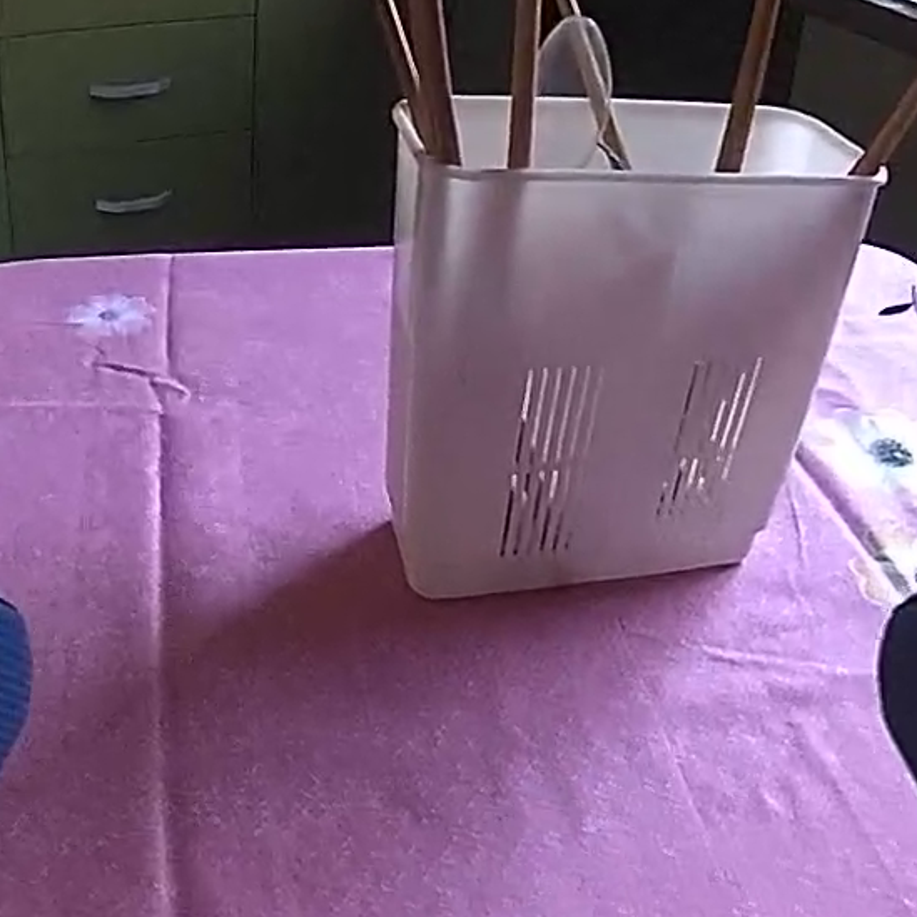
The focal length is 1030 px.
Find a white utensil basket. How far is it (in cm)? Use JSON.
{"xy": [605, 358], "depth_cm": 29.7}
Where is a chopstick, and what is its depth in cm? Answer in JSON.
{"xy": [892, 131], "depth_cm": 28.3}
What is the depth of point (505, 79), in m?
1.811
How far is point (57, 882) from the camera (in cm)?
22.9
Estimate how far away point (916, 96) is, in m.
0.275
